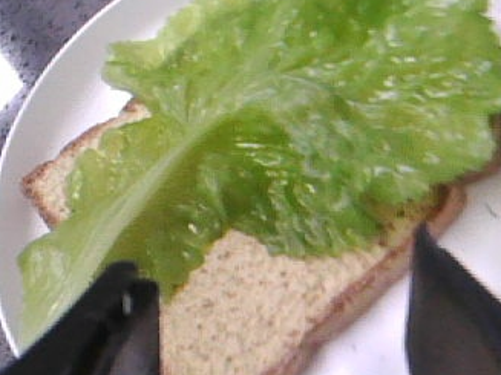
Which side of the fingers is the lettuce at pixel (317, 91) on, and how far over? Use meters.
0.012 meters to the right
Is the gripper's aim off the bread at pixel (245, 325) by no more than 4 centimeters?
no
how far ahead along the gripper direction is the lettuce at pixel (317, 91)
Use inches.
4.4 inches
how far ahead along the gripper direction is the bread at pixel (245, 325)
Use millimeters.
86 millimeters
